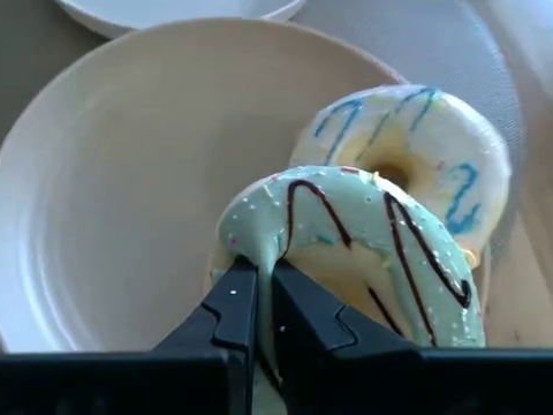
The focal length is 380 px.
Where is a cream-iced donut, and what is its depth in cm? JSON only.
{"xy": [403, 131], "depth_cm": 15.0}
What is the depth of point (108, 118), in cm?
17.2
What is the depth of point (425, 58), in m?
0.235
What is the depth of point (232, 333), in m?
0.063
